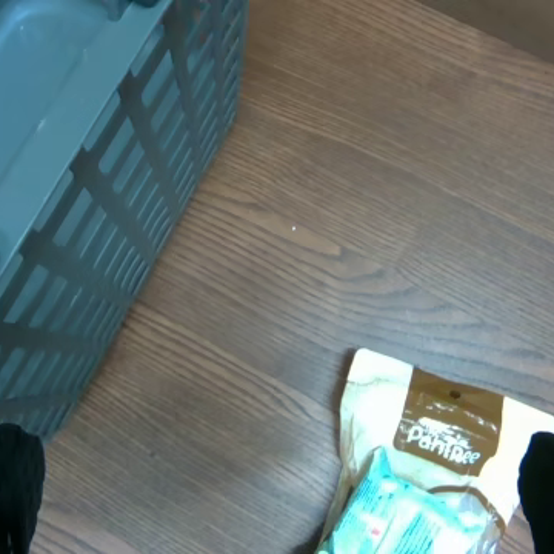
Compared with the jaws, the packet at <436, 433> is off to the right.
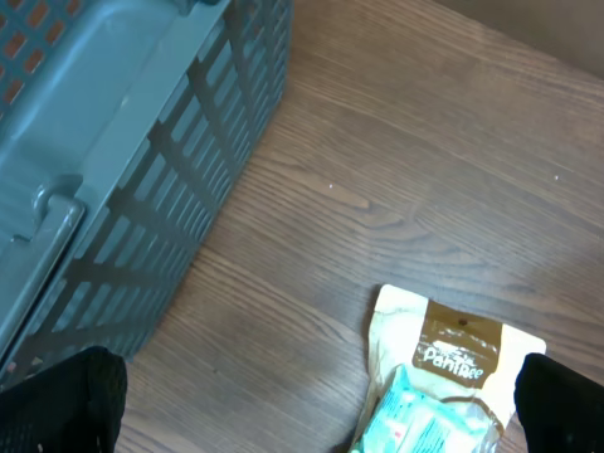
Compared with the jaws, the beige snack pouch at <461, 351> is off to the right.
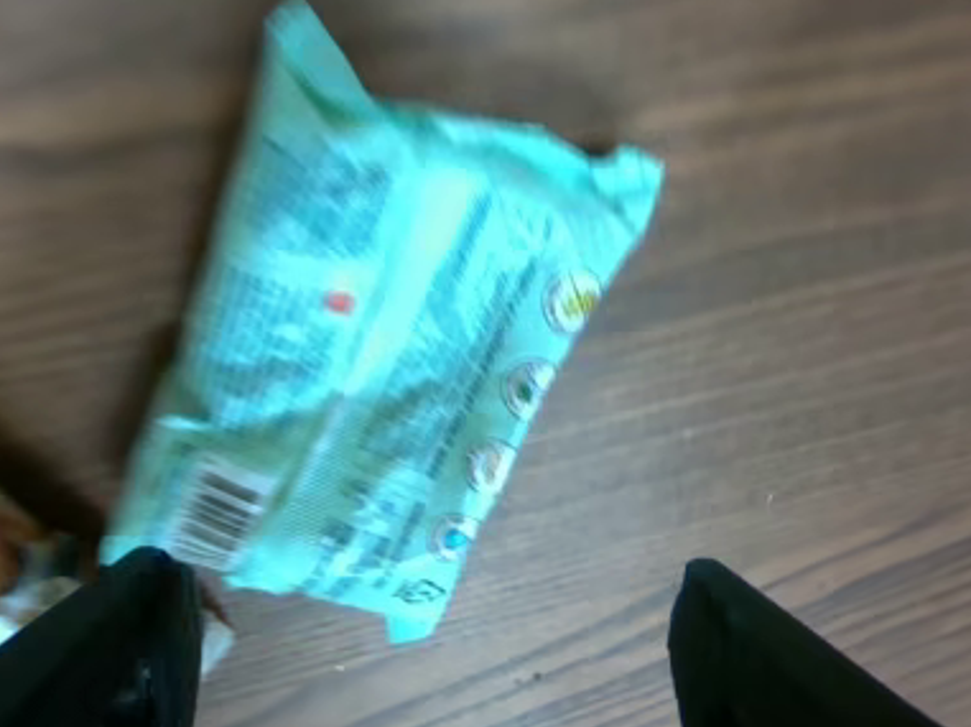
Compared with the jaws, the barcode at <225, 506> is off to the left.
